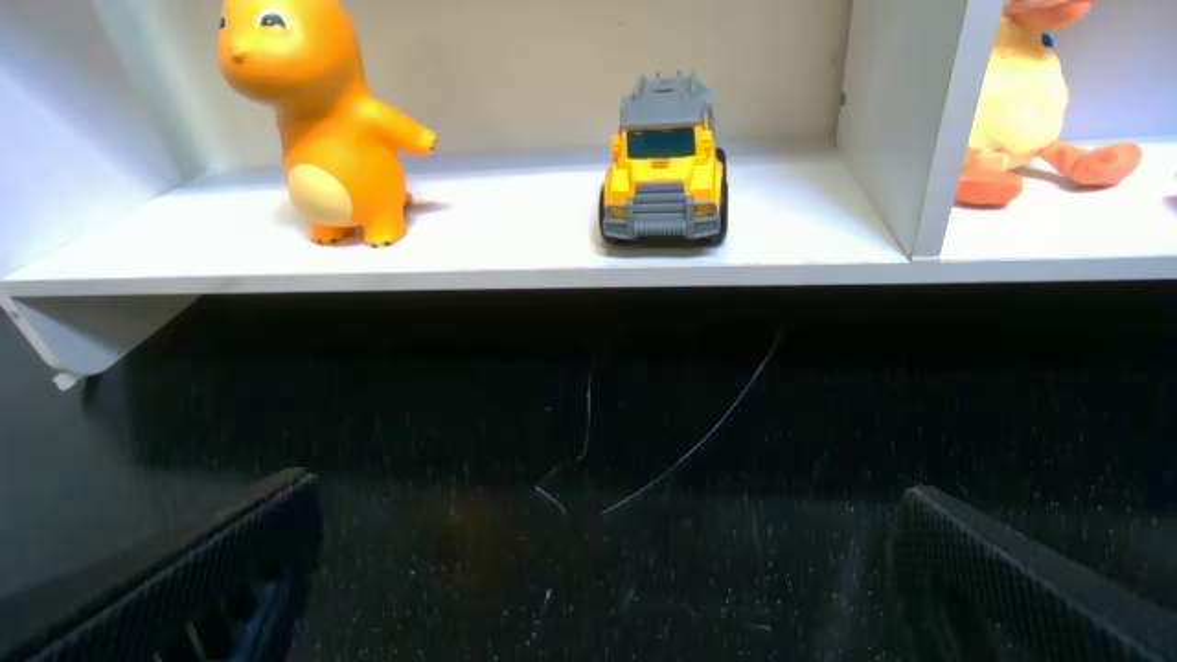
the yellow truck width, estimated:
5.4 centimetres
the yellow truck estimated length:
8.2 centimetres
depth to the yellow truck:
28.6 centimetres
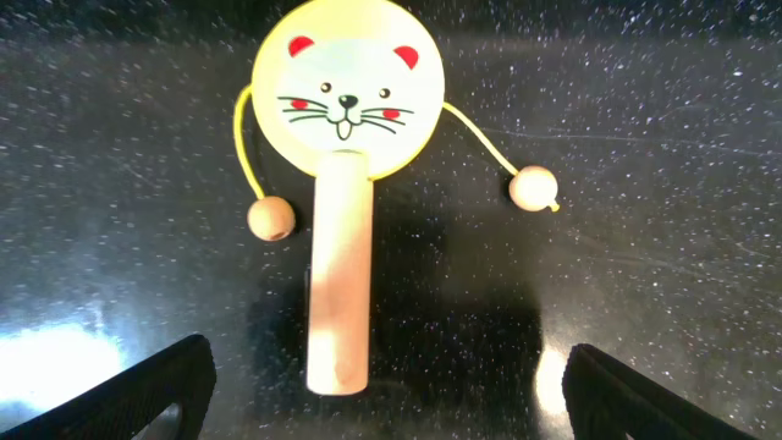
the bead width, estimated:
1.2 centimetres
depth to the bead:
10.9 centimetres
